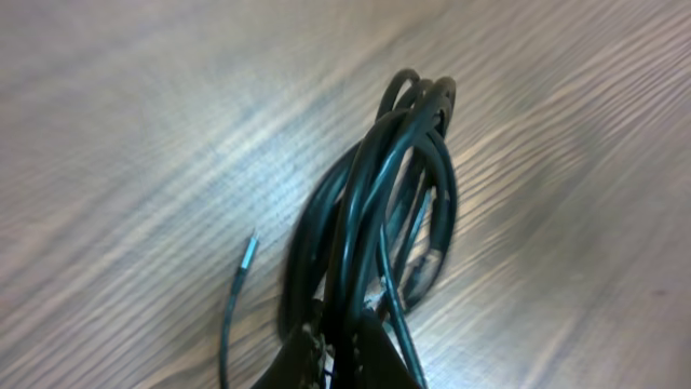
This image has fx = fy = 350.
Prompt: Work out whether the spot at <556, 354> or the spot at <662, 106> is the more distant one.
Response: The spot at <662, 106>

Prompt: In this picture, how far from the camera is the spot at <604, 271>?
Response: ~30.1 centimeters

Prompt: I'm wondering how far the spot at <298, 336> is from the spot at <626, 32>.
Response: ~45.9 centimeters

Prompt: The spot at <275, 287>: less than 50 centimeters from camera?
Response: Yes

